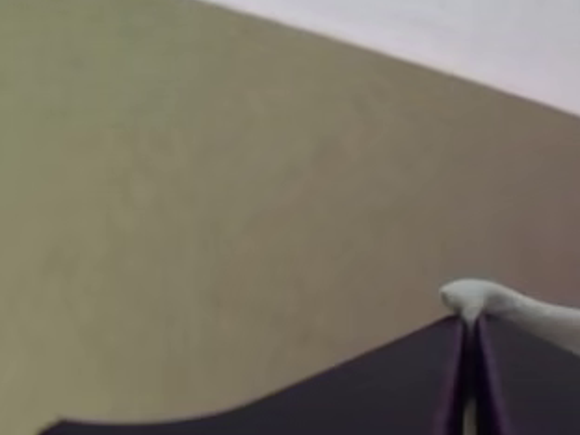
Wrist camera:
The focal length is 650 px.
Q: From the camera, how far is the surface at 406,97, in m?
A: It's roughly 0.274m from the lens.
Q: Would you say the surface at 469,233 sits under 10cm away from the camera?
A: no
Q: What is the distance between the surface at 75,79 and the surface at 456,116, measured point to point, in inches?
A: I'd say 6.5in.
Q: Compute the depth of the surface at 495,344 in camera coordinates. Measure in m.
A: 0.079m, roughly.
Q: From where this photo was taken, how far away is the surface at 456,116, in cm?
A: Maybe 27.4cm.
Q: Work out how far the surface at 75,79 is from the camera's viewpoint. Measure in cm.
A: 24.6cm.
